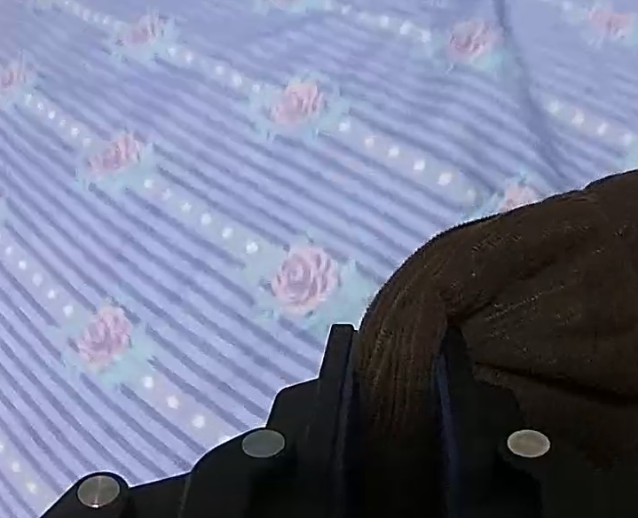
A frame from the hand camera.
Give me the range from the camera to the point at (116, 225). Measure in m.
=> about 0.182 m
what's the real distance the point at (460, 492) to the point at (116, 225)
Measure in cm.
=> about 15.1 cm
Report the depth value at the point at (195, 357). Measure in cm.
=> about 15.8 cm
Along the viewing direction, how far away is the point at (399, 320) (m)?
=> about 0.104 m
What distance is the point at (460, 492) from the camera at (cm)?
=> about 6.9 cm
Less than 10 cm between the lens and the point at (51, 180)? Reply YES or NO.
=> NO
